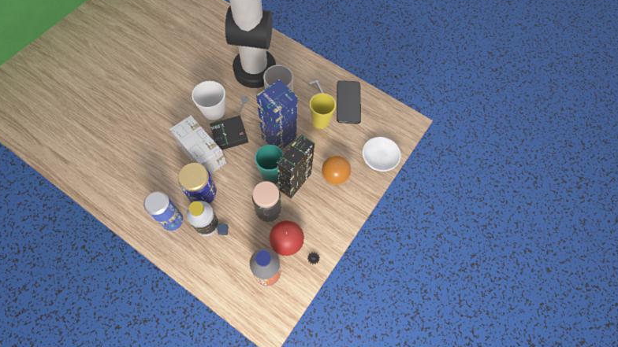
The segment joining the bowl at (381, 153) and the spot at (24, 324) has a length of 142.1 centimeters.
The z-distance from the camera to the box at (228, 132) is 104.3 centimeters.
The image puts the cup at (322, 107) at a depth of 107.8 centimeters.
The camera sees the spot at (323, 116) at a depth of 101.1 centimeters.
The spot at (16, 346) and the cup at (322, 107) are 138.0 centimeters apart.
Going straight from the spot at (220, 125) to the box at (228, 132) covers 3.2 centimeters.
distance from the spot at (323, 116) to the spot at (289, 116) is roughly 11.0 centimeters
